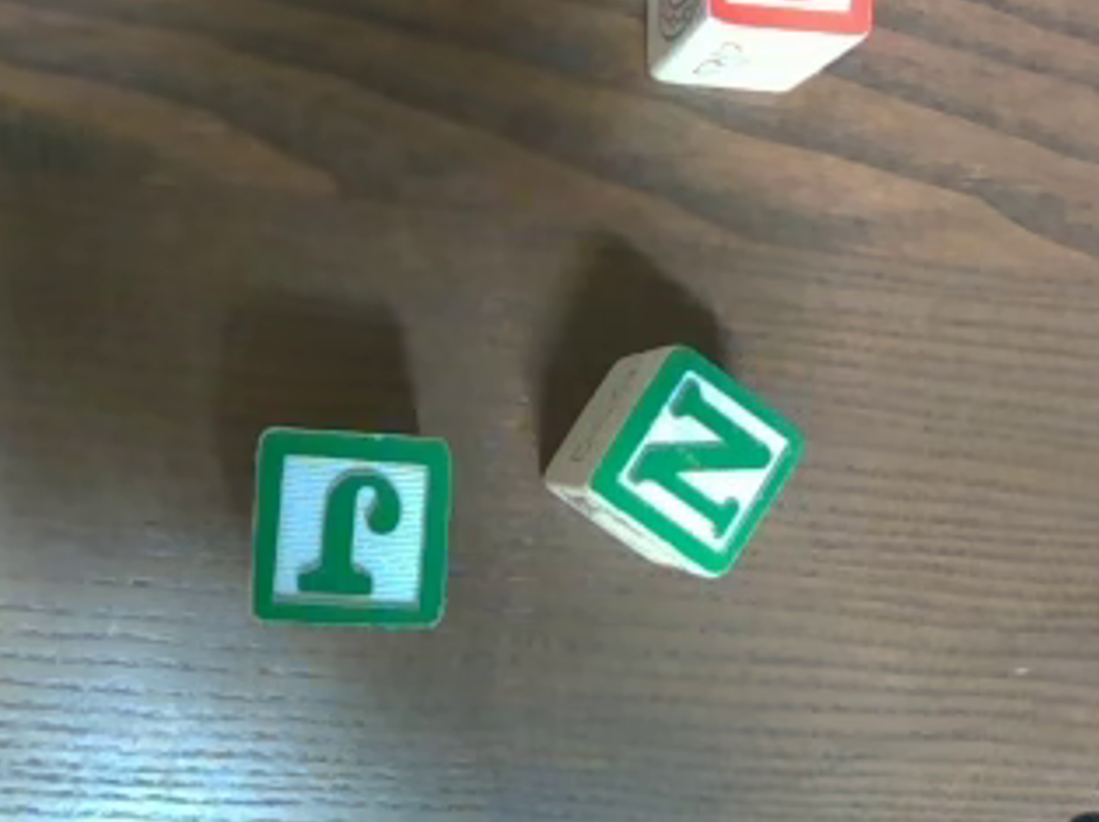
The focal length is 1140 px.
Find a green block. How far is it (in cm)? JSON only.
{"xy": [355, 491], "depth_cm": 17.8}
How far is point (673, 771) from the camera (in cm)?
22.1
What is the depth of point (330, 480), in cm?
17.7
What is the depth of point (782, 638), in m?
0.225
